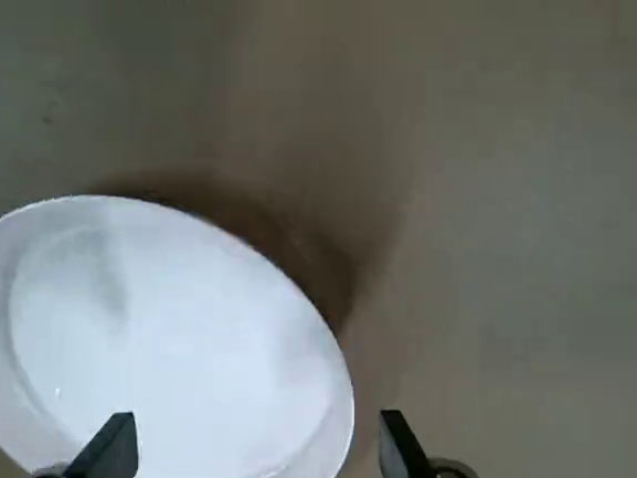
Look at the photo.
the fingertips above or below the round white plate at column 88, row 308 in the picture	below
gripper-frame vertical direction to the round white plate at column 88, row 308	up
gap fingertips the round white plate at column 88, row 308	96 mm
